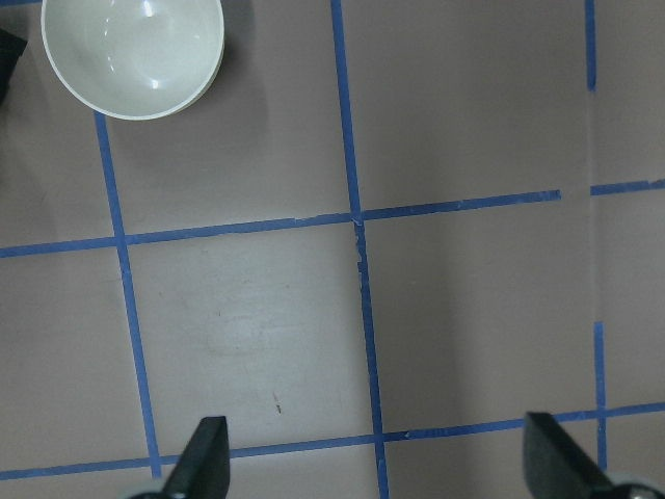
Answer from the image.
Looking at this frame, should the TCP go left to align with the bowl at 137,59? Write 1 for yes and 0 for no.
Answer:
1
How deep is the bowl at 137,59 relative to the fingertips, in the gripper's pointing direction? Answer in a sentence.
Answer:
Only counting the approach direction, the bowl at 137,59 is forward of the fingertip plane by 12.9 inches.
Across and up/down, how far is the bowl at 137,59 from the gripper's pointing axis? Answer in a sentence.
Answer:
The in-plane displacement from the gripper axis to the bowl at 137,59 amounts to 8.1 inches to the left and 8.1 inches up.
